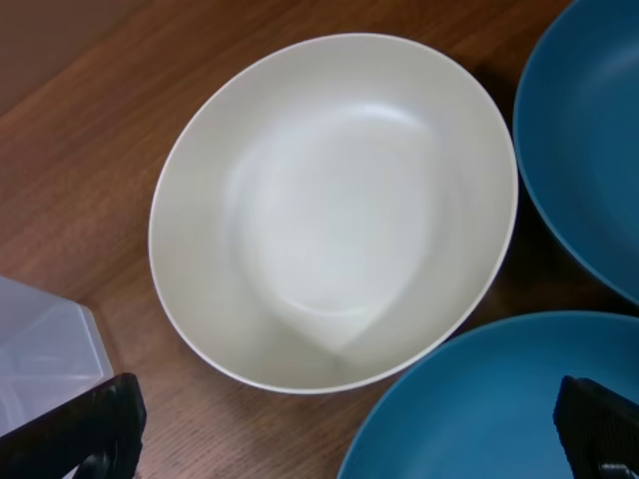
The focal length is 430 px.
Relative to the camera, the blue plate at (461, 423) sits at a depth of 8.1 in.
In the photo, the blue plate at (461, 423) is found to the right of the gripper.
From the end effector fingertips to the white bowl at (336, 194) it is 7.6 in.
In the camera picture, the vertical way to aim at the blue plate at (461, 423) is down.
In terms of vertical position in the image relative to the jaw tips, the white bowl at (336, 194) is further up.
